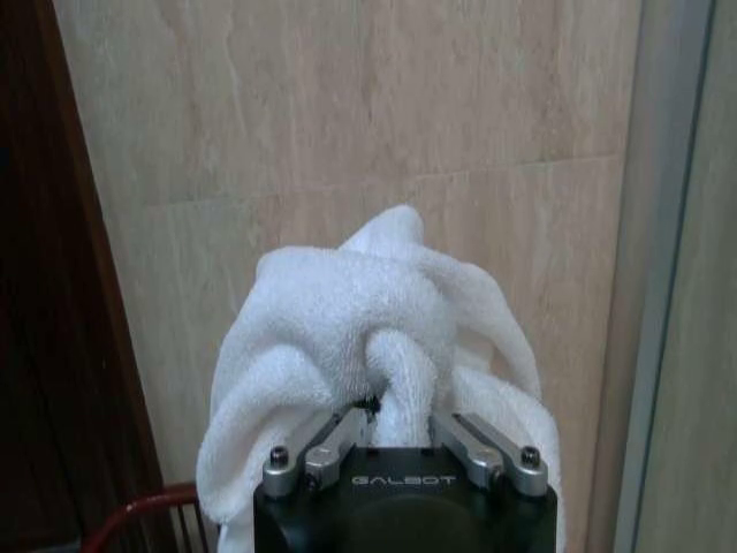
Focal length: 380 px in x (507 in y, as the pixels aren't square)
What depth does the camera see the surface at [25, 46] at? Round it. 28 centimeters
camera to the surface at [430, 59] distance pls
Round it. 31 centimeters
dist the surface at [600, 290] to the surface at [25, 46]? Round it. 52 centimeters
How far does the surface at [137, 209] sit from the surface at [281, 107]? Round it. 15 centimeters
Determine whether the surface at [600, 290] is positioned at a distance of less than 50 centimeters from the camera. yes
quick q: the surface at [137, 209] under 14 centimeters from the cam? no
